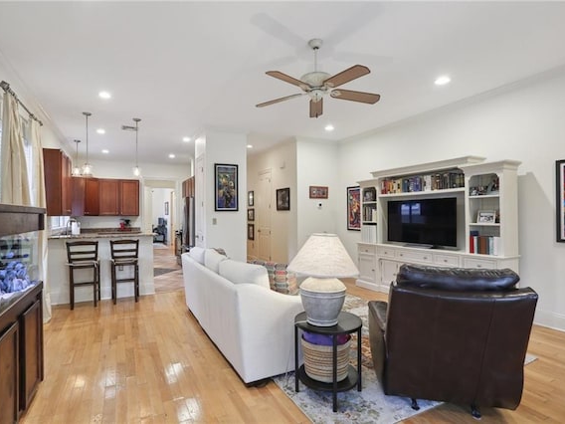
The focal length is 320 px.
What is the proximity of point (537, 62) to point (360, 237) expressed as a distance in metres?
3.58

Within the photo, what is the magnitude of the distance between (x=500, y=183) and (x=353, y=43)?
2.40 metres

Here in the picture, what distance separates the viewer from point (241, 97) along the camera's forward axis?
4236 millimetres

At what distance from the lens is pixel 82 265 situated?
4.50m

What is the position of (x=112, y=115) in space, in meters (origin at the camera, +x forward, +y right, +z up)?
(4.95, -2.65, 1.50)

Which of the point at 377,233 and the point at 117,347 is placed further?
the point at 377,233

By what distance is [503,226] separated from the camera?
383 centimetres

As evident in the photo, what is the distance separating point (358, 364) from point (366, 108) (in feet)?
12.1

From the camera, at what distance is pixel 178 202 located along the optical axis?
983 centimetres

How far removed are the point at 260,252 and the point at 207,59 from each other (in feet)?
18.4

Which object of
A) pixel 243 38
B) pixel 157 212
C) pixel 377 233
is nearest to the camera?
pixel 243 38

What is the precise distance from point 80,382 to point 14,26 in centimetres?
292

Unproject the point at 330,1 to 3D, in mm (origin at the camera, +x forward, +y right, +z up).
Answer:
(2374, 352, 1545)

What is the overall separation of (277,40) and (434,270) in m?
2.29

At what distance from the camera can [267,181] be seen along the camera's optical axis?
7813 millimetres

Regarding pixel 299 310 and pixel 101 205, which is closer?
pixel 299 310

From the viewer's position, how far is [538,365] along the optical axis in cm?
285

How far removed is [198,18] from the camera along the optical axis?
2.54 meters

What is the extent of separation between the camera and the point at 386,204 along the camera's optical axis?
5.56m

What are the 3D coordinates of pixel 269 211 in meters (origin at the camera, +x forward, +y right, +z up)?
(7.71, -0.33, 0.01)

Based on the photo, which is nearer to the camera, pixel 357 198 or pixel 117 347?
pixel 117 347

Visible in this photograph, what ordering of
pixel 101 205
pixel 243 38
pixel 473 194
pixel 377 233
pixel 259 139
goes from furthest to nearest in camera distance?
pixel 101 205 > pixel 259 139 > pixel 377 233 > pixel 473 194 > pixel 243 38

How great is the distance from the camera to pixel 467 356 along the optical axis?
6.46 feet
